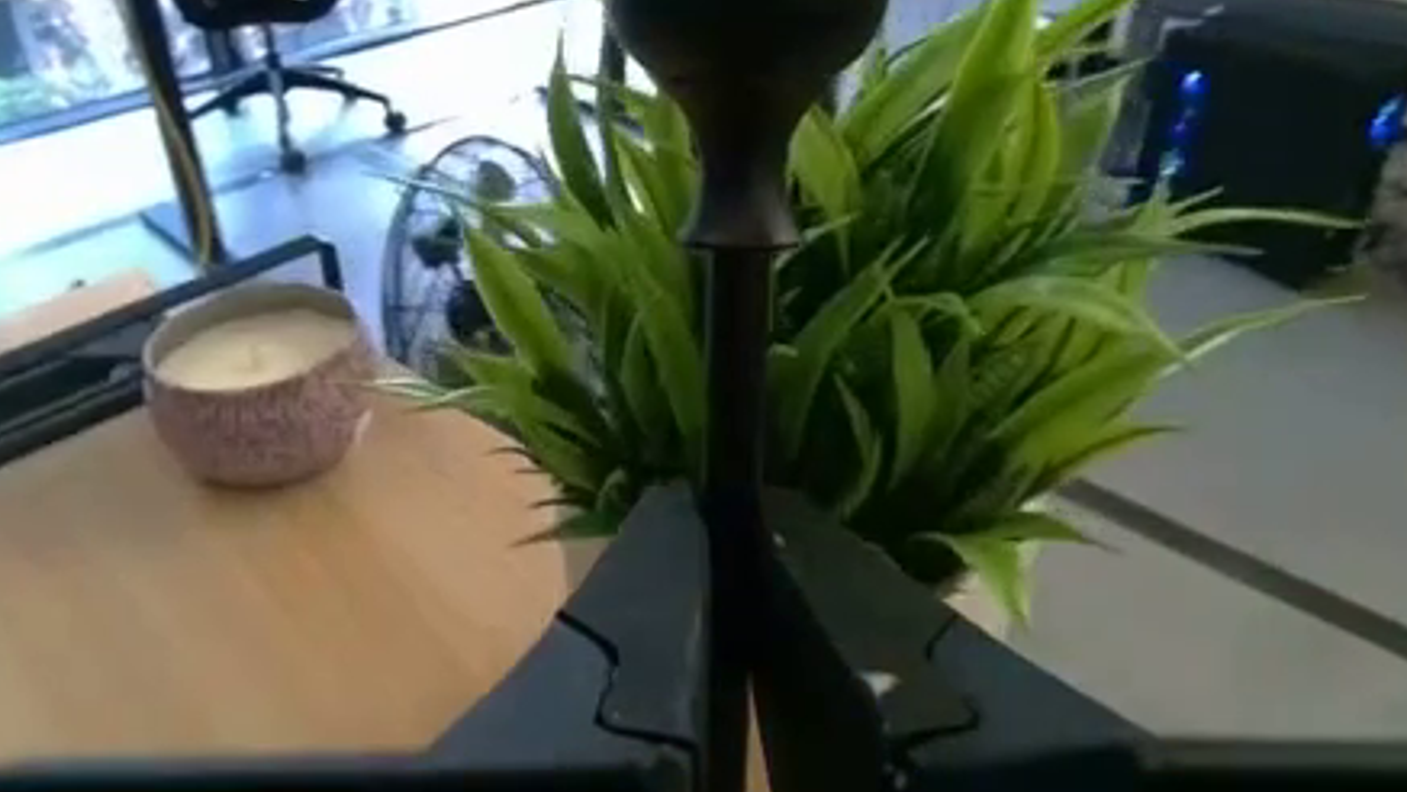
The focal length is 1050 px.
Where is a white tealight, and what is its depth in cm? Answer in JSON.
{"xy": [265, 346], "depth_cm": 29.8}
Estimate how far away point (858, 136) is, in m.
0.13
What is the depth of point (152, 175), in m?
3.13
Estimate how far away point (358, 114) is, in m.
3.52
